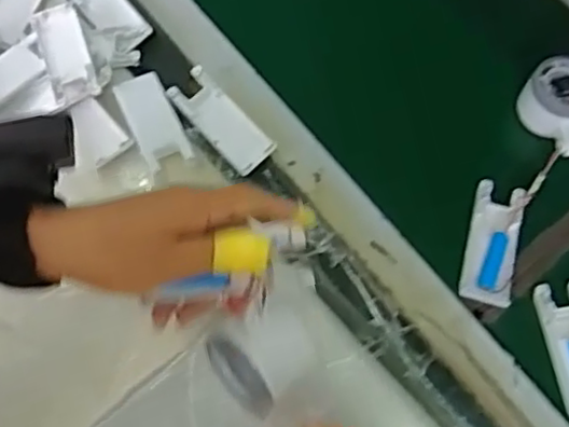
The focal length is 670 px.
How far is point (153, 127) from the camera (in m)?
0.582
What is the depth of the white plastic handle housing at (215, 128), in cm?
60.3
